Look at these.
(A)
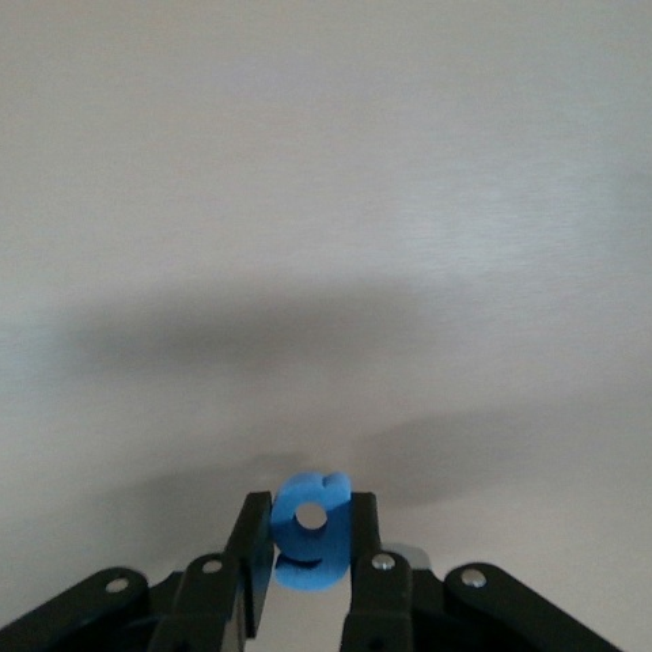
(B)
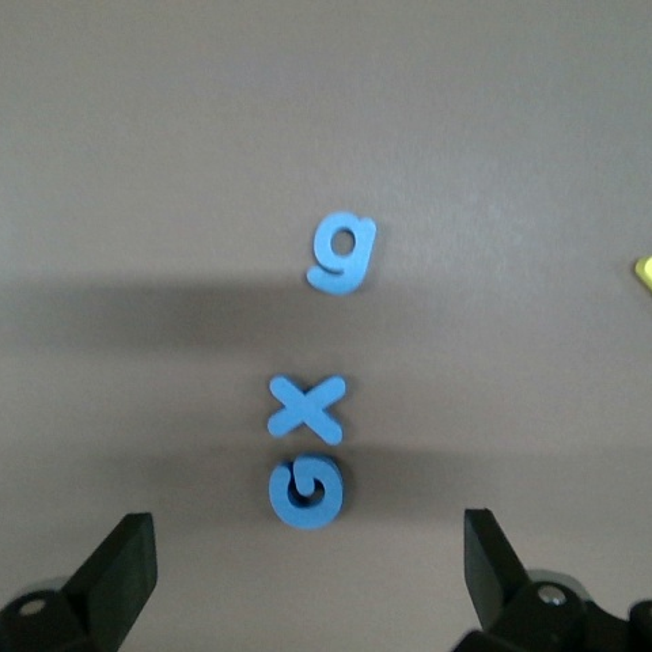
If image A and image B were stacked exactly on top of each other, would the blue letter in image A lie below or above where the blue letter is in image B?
Below

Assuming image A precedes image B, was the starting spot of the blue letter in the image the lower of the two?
Yes

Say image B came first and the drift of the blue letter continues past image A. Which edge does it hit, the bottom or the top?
The bottom

